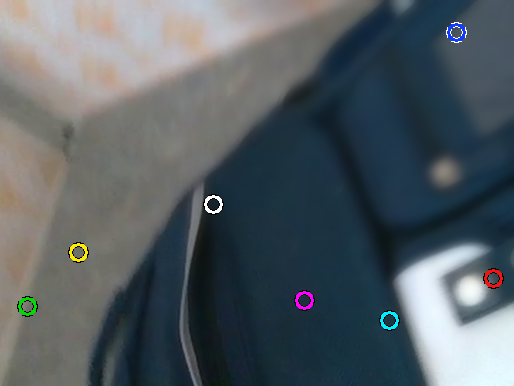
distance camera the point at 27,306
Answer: 62.5 centimetres
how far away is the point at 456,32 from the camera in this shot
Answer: 29.7 centimetres
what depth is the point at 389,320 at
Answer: 27.1 centimetres
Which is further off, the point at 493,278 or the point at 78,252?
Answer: The point at 78,252
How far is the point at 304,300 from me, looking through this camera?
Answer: 31.2 centimetres
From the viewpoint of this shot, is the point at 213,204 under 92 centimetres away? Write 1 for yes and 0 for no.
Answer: 1
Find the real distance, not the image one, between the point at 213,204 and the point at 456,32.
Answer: 18.6 centimetres
